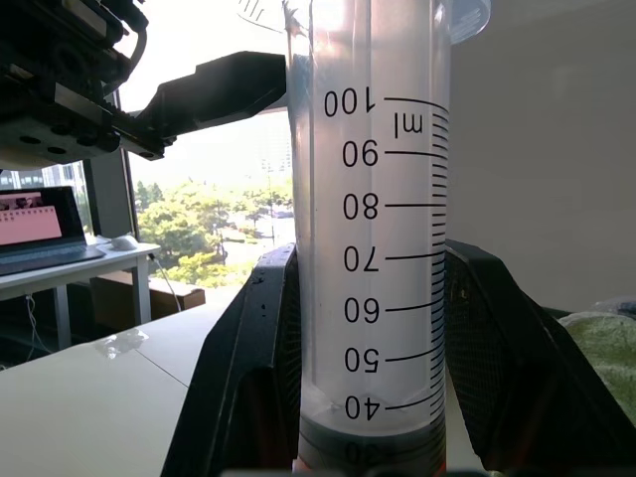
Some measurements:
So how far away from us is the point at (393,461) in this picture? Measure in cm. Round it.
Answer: ~8 centimeters
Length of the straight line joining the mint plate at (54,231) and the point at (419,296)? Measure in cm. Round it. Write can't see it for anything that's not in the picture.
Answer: can't see it
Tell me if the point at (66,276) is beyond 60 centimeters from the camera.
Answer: yep
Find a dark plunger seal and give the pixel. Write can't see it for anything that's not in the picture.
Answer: (371,436)
